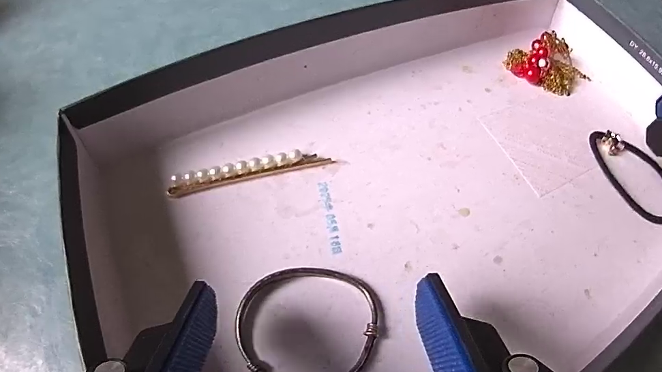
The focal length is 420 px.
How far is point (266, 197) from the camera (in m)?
0.166
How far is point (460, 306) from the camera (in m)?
0.139
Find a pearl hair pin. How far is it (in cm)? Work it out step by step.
Pixel: (187, 183)
Edge pixels: (167, 187), (317, 154)
Span in the image = √((317 - 167)² + (187 - 154)²) = 154 px
Real span ≈ 6.4 cm
Depth = focal length · real span / span in the image = 420 · 6.4 / 154 = 17.5 cm
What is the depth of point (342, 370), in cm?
12.8
